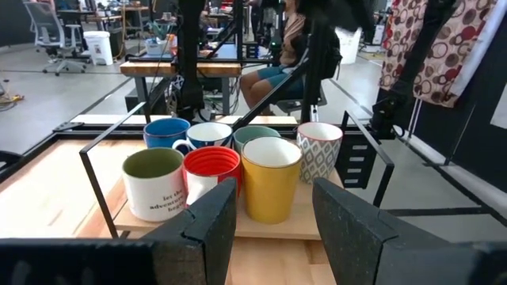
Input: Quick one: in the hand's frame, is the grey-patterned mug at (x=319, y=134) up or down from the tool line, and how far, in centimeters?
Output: Down 9.1cm.
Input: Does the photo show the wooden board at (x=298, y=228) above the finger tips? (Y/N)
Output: N.
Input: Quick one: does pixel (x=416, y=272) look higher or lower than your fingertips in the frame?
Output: Lower.
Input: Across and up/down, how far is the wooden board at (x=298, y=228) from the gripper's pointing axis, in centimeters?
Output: Right 5.9cm, then down 21.3cm.
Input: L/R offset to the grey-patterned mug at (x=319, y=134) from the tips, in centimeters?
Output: Right 10.9cm.
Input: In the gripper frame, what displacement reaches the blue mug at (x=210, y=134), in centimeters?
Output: Left 9.2cm, then down 8.5cm, then forward 34.5cm.
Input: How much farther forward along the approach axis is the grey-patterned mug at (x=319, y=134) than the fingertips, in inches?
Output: Approximately 14.2in.
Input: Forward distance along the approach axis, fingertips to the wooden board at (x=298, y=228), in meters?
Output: Approximately 0.247m.
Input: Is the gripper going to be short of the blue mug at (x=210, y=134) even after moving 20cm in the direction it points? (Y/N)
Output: Y.
